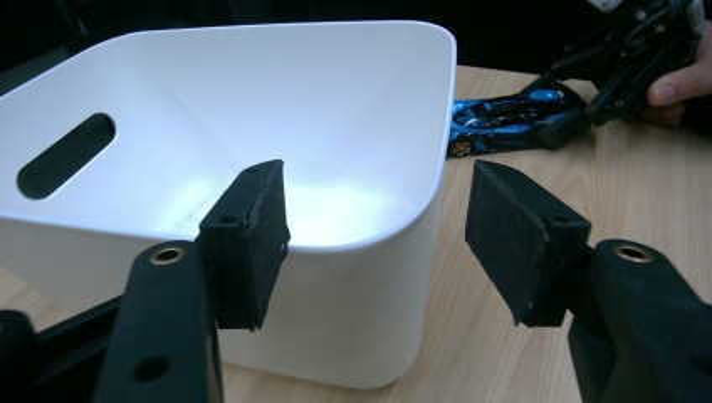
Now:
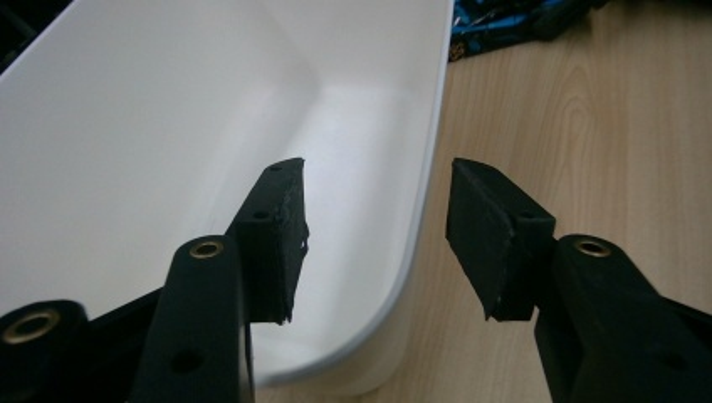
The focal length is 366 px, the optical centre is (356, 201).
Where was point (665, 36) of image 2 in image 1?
[668, 160]
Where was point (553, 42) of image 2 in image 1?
[556, 152]
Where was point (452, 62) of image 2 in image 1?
[457, 158]
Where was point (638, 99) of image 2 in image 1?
[637, 216]
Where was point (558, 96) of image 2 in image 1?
hidden
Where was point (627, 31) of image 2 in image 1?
[630, 150]
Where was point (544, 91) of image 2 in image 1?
hidden
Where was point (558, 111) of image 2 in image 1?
hidden
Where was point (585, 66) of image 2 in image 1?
[585, 177]
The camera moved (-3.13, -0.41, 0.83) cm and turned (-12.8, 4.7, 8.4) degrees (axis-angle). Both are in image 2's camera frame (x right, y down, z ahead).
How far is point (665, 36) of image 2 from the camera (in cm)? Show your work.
Match in image 1: (668, 160)
Lens distortion: small
Without the rotation = (668, 160) rotated by (12.8, -4.7, -8.4) degrees = (622, 35)
Parallax in x = 622 - 665 = -43 px
Pixels from centre = 622 - 356 = 266 px
Depth = (focal length × move right - pixels from centre × move ahead) / parallax = (366 × (-3.13) - 266 × 0.83) / (-43) = (-1145.58 - 220.78) / (-43) = -1366.36 / (-43) = 31.8 cm
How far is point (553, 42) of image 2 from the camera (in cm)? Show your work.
Match in image 1: (556, 152)
Lens distortion: small
Without the rotation = (556, 152) rotated by (12.8, -4.7, -8.4) degrees = (515, 41)
Parallax in x = 515 - 553 = -38 px
Pixels from centre = 515 - 356 = 159 px
Depth = (focal length × move right - pixels from centre × move ahead) / parallax = (366 × (-3.13) - 159 × 0.83) / (-38) = (-1145.58 - 131.97) / (-38) = -1277.55 / (-38) = 33.6 cm
